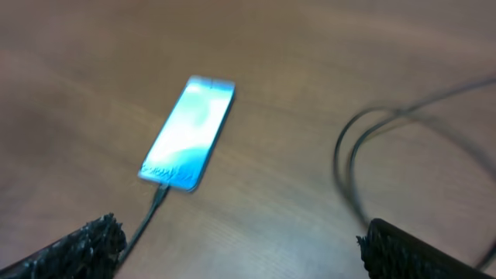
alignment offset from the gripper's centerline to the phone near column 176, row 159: left by 8.5 centimeters, then down by 7.9 centimeters
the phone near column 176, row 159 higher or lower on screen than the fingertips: higher
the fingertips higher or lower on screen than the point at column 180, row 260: higher
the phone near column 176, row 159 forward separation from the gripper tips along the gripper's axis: 19.5 centimeters
